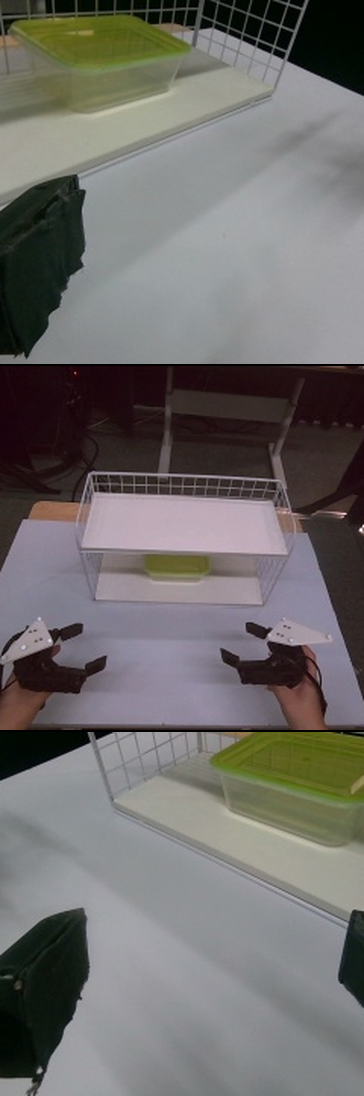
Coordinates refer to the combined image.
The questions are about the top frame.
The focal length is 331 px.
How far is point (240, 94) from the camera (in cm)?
40.9
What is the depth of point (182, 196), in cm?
26.6
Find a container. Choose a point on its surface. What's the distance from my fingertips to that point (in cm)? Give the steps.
Where the fingertips would meet: pixel (225, 204), depth ≈ 11.4 cm
Container: pixel (97, 63), depth ≈ 27.0 cm
Ahead = object depth - fingertip depth = 27.0 - 11.4 = 15.6 cm
Right of the fingertips ≈ -9.1 cm
Down from the fingertips ≈ -10.6 cm
Straight-line distance = √(ahead² + right² + down²) = √(15.6² + (-9.1)² + (-10.6)²) = 20.9 cm
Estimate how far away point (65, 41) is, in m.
0.333
